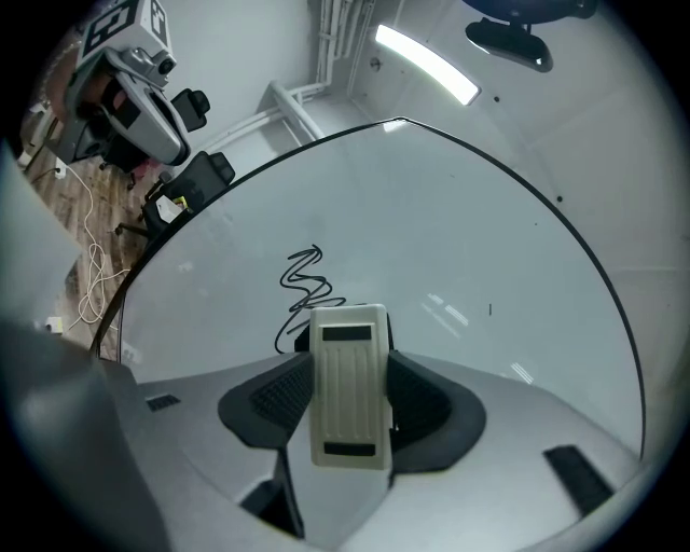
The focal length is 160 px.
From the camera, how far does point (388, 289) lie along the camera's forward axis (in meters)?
0.140

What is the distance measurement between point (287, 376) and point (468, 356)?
0.430 feet

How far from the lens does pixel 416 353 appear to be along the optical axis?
0.374 ft

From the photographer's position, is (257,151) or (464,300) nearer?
(464,300)

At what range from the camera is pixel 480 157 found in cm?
21.8

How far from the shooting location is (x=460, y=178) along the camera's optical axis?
19.4 cm

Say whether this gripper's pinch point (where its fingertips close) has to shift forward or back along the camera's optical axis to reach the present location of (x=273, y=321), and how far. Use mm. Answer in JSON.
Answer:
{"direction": "forward", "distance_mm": 34}

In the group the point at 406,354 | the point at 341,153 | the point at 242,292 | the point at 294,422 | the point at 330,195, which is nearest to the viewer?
the point at 294,422

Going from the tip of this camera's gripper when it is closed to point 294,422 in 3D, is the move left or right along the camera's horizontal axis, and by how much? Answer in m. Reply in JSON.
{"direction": "left", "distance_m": 0.022}

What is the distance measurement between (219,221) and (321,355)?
0.283m

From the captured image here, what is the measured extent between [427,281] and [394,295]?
0.110 feet

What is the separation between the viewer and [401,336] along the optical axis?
0.398 ft

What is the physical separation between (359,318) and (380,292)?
4.5 cm

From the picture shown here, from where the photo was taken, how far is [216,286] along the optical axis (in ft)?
0.557

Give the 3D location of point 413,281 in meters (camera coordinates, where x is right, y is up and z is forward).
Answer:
(0.057, -0.006, 0.140)

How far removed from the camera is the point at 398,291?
13.7cm

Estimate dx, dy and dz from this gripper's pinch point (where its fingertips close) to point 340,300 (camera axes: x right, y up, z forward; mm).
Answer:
(-1, 31, 35)

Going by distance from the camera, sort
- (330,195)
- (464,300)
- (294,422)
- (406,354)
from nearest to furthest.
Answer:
(294,422) < (406,354) < (464,300) < (330,195)

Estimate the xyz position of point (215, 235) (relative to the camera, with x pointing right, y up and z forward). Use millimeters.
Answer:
(-215, 64, 214)

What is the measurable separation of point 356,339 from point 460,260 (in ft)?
0.414

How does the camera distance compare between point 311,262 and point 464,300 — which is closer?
point 464,300

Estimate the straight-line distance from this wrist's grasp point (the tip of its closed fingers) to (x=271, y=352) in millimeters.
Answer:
68

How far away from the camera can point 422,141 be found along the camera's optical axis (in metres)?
0.253

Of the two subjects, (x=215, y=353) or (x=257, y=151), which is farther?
(x=257, y=151)

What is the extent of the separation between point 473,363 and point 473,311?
4.4cm

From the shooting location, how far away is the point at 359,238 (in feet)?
0.549

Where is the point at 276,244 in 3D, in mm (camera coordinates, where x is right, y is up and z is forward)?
(-86, 37, 181)
